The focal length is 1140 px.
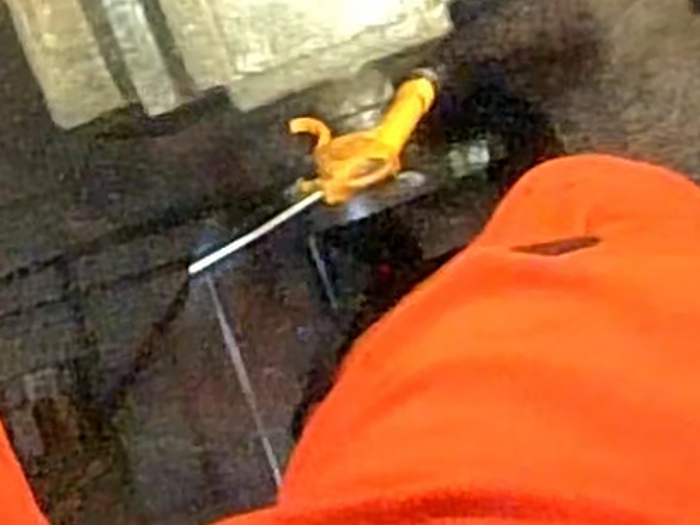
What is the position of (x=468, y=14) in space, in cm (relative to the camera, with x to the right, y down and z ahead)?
(15.0, -31.7, 143.8)

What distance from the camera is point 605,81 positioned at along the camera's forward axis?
1424 millimetres

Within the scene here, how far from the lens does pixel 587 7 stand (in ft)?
4.602

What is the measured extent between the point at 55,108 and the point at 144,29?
0.292ft

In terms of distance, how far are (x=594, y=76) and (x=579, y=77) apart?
0.019m

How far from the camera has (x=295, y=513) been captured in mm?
321

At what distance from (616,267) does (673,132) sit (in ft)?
3.422

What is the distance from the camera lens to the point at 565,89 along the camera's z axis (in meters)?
1.430

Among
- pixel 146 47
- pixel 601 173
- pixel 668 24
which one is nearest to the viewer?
pixel 601 173

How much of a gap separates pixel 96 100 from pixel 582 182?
35.2cm

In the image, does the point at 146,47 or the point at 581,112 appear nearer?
the point at 146,47

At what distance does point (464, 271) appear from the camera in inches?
18.82

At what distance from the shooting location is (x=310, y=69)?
2.402 feet

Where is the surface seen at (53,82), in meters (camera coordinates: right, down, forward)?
(-0.208, -0.126, 0.789)

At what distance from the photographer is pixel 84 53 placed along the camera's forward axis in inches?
30.94

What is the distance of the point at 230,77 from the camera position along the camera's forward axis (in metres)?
0.727

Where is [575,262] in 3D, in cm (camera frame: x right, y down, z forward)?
(8.8, 0.0, 45.1)

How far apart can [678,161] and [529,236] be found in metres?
0.916

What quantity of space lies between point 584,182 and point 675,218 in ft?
0.169

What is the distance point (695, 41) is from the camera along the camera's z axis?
1399 millimetres

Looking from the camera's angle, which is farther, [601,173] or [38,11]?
[38,11]

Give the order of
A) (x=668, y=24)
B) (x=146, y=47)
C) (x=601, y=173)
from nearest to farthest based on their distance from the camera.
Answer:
(x=601, y=173)
(x=146, y=47)
(x=668, y=24)
